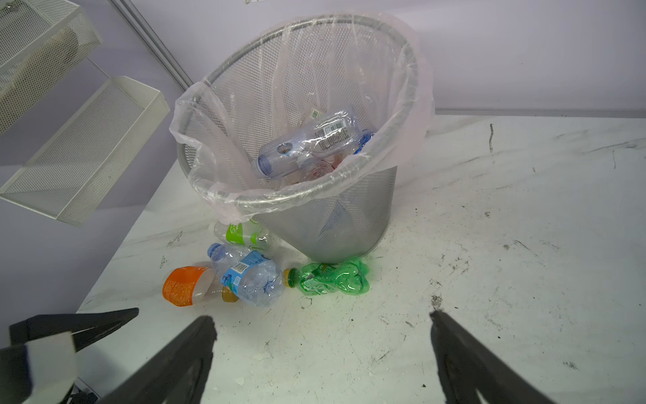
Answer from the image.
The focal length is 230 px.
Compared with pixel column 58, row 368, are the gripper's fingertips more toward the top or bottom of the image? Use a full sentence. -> The gripper's fingertips are closer to the top edge than pixel column 58, row 368.
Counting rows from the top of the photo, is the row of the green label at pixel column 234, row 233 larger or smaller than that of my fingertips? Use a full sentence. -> The row number is smaller for the green label at pixel column 234, row 233.
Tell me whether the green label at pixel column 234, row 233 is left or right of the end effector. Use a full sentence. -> The lateral correction needed for the green label at pixel column 234, row 233 is to the left.
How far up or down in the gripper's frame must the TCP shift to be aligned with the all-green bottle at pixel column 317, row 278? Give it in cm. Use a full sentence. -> For the arm to point straight at the all-green bottle at pixel column 317, row 278, its up/down shift in the gripper frame is 18.7 cm down.
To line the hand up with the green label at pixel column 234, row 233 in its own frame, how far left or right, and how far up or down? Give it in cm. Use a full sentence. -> The alignment correction needed for the green label at pixel column 234, row 233 in the end effector's frame is 16.4 cm left and 17.8 cm down.
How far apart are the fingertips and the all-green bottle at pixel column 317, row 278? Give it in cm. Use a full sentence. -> The separation between the fingertips and the all-green bottle at pixel column 317, row 278 measures 27.9 cm.
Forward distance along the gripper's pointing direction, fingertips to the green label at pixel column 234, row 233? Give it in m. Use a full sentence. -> Ignoring sideways offset, the green label at pixel column 234, row 233 is ahead of the fingertips along the gripper's pointing direction by 0.311 m.
